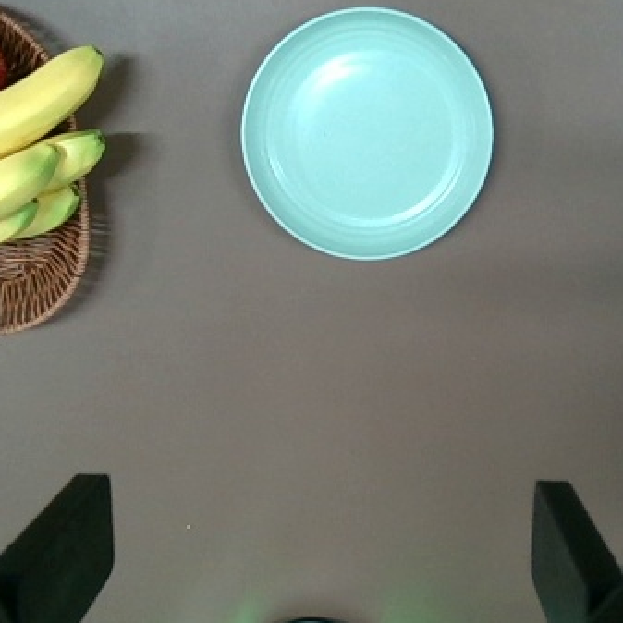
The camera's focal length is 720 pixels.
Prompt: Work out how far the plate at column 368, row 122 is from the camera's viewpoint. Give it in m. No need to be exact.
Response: 0.58 metres

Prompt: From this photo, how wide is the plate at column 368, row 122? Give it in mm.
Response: 199 millimetres

